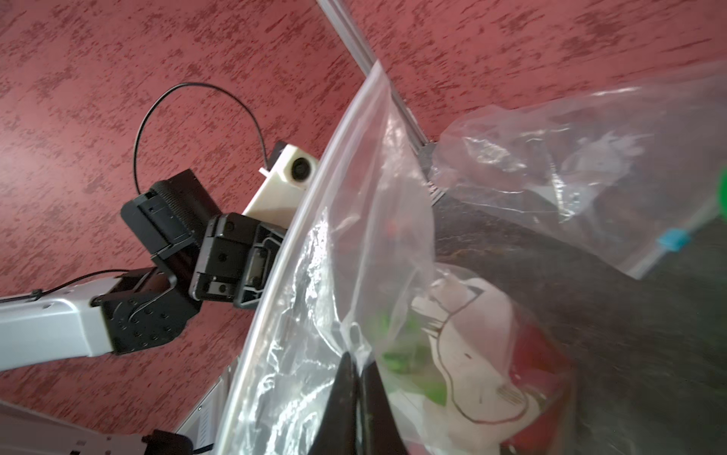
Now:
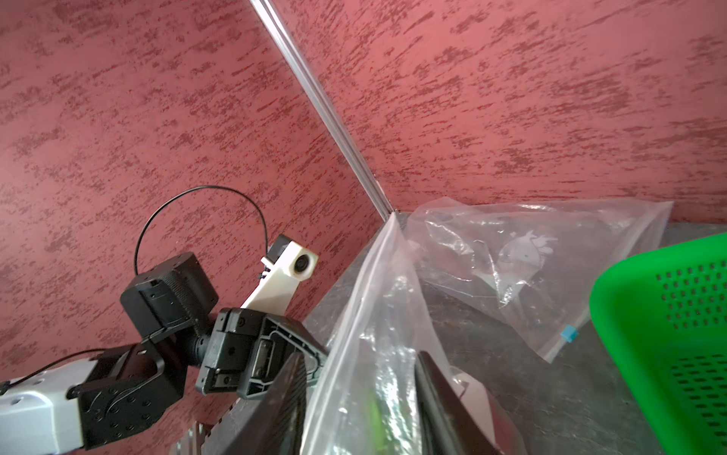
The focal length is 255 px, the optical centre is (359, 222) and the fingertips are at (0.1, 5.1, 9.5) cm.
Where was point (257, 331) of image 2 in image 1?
[251, 239]
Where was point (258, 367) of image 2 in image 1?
[252, 276]
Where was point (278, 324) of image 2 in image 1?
[272, 231]
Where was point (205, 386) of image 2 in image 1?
[196, 291]
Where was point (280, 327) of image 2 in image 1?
[274, 233]
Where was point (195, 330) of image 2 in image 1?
[196, 244]
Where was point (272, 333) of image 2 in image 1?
[265, 240]
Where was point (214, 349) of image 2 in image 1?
[204, 255]
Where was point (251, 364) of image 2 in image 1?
[246, 272]
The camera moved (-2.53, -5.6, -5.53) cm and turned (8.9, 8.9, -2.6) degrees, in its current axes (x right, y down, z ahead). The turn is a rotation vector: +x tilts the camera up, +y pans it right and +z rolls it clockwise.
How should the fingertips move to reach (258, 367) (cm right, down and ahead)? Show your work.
In image 1: (252, 276)
Lens distortion: small
Corrected for the turn = (252, 276) rotated by (-8.9, -8.9, 2.6) degrees = (191, 319)
Parallax in x = 191 − 258 = -67 px
Pixels from centre = 191 − 359 = -168 px
Depth = (focal length × move right − pixels from centre × move ahead) / parallax = (255 × (-2.53) − (-168) × (-5.53)) / (-67) = (-645.15 − 929.04) / (-67) = -1574.19 / (-67) = 23.5 cm
Right of the camera ≈ -9.3 cm
Down from the camera ≈ 12.5 cm
Offset = (right, down, depth) − fingertips = (-9.3, 12.5, 23.5) − (0.1, 5.1, 9.5) = (-9.4, 7.4, 14.0) cm
Would closing now pinch that exact spot? no
